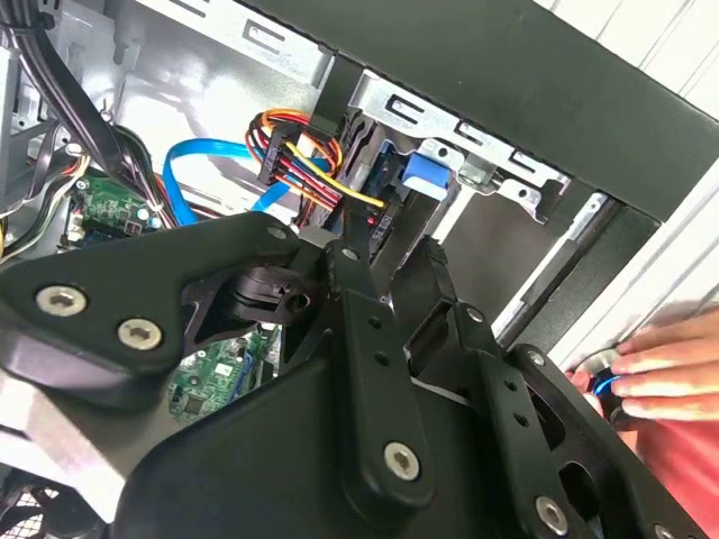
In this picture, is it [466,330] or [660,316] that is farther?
[660,316]

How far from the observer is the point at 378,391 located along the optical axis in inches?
2.87

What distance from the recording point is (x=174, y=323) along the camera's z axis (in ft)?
0.23

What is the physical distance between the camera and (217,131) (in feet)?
1.00

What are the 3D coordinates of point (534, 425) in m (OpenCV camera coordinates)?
(0.034, 0.030, 0.084)

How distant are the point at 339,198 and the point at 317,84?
1.70 inches

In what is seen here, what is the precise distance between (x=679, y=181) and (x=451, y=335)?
0.353 ft

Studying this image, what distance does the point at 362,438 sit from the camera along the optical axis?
6.3 cm

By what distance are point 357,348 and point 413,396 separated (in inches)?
0.51

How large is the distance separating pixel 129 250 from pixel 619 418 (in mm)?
445

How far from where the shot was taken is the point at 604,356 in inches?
16.71

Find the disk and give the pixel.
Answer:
(421, 180)

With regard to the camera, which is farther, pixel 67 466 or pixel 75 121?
pixel 75 121

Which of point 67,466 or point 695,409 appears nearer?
point 67,466

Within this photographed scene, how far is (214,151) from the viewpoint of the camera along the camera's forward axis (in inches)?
7.54

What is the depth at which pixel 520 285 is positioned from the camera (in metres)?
0.18

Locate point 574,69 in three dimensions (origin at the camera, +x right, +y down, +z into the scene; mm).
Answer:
(66, -60, 134)

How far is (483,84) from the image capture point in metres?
0.14
